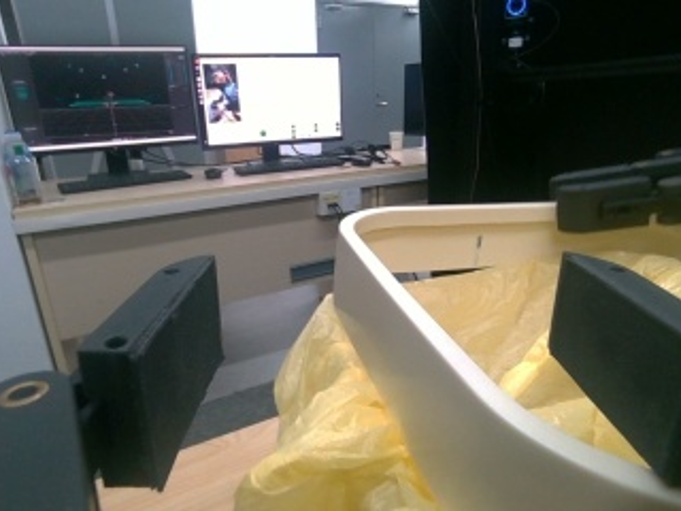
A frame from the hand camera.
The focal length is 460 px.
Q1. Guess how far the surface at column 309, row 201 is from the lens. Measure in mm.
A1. Looks like 1658 mm.

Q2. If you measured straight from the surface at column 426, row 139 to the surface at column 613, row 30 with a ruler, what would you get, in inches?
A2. Best guess: 22.6 in.

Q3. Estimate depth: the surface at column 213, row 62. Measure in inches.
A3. Estimated at 68.6 in.

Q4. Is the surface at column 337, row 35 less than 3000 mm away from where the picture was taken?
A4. no

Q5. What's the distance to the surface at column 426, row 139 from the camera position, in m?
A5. Around 1.517 m.

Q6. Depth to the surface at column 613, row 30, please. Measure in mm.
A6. About 1200 mm from the camera.

